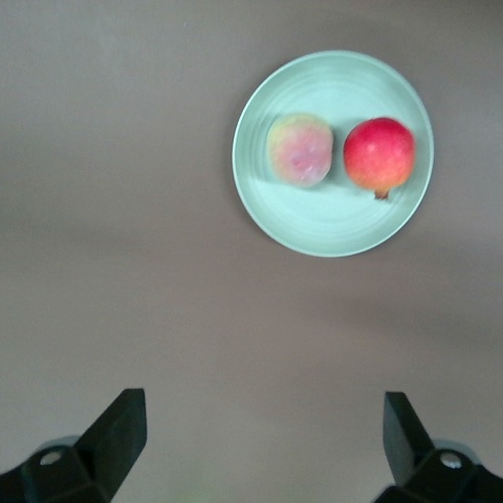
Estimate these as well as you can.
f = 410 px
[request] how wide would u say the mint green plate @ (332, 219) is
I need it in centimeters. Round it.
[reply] 23 centimeters
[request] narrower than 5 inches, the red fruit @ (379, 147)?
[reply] Yep
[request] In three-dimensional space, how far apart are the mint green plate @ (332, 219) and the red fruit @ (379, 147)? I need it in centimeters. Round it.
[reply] 12 centimeters
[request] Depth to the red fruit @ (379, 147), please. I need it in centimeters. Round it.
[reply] 41 centimeters
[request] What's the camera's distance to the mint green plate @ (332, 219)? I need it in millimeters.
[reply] 497 millimeters
